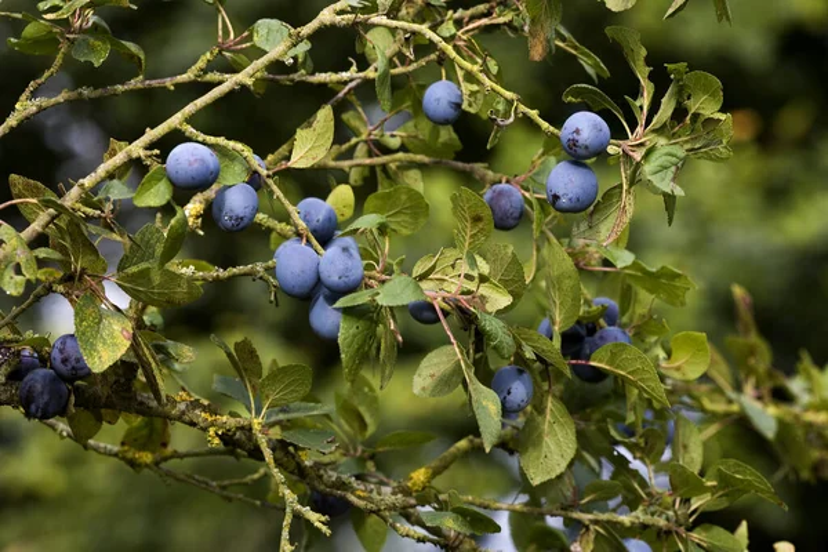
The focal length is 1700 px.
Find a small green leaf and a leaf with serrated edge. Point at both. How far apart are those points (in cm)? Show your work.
Small green leaf: at (547, 440), depth: about 44.1 cm
Leaf with serrated edge: at (631, 369), depth: about 43.5 cm
Gap in the image plane: about 2.8 cm
Depth gap = 44.1 - 43.5 = 0.6 cm
Total distance = sqrt(gap in the image plane^2 + depth gap^2) = sqrt(2.8^2 + 0.6^2) = 2.9 cm
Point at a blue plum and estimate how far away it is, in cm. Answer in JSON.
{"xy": [341, 265], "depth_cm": 38.5}
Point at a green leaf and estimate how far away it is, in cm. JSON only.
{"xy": [560, 286], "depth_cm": 44.1}
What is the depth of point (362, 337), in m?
0.39
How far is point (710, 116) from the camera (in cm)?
39.6
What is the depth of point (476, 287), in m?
0.39
